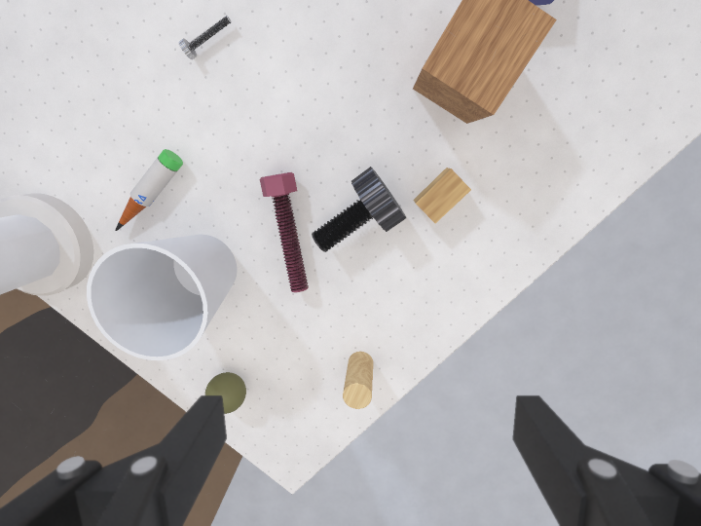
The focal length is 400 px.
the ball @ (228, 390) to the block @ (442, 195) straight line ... 248 millimeters
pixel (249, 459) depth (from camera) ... 414 millimeters
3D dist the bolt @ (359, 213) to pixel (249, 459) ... 285 millimeters
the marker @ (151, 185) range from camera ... 328 millimeters
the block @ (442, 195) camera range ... 305 millimeters
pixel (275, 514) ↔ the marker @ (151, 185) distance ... 1496 millimeters
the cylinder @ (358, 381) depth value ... 323 millimeters
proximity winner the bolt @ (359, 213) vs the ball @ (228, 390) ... the bolt
